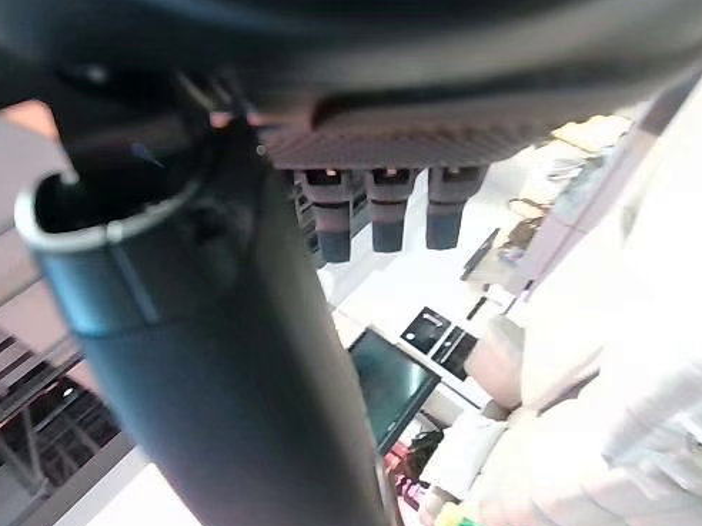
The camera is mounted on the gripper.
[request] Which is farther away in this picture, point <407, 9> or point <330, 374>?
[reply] Depth comparison of point <407, 9> and point <330, 374>: the farther is point <330, 374>.
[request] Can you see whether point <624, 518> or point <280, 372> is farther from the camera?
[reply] Comparing point <280, 372> and point <624, 518>, the more distant object is point <624, 518>.
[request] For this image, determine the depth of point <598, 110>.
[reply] The depth of point <598, 110> is 5.9 cm.
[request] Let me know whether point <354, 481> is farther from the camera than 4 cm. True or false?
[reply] True
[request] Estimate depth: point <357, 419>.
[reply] Point <357, 419> appears at a camera distance of 8.2 cm.
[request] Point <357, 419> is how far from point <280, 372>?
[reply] As the crow flies, point <280, 372> to point <357, 419> is 2.6 cm.
